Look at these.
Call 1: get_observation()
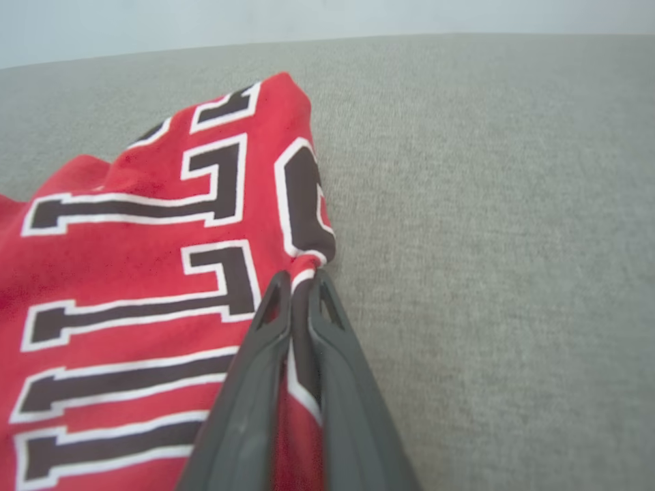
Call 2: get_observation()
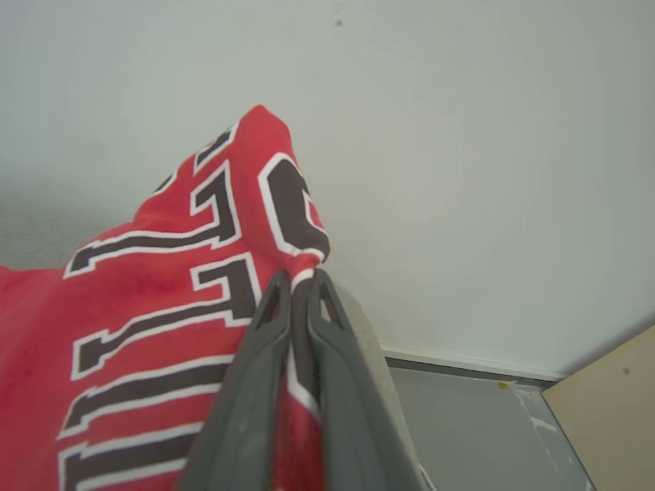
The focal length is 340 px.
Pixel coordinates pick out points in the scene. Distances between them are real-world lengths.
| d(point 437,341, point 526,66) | 475 millimeters. |
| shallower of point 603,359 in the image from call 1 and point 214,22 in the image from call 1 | Point 603,359 in the image from call 1. |
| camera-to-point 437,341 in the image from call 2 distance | 658 millimeters. |
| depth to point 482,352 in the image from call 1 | 100 millimeters. |
